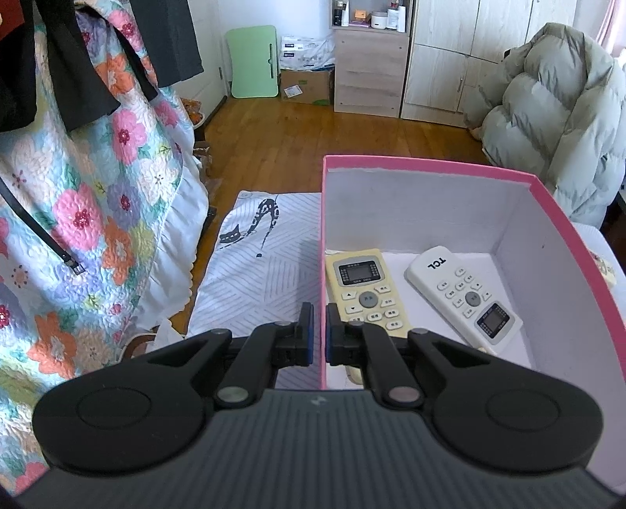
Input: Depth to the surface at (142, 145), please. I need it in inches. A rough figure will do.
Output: about 30 in
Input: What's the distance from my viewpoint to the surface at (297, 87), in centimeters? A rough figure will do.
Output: about 188 cm
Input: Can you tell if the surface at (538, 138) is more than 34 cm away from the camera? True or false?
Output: true
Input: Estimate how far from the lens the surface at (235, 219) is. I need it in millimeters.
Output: about 331 mm
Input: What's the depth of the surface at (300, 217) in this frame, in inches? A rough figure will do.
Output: about 13 in
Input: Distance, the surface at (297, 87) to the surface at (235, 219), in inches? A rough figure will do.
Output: about 74 in
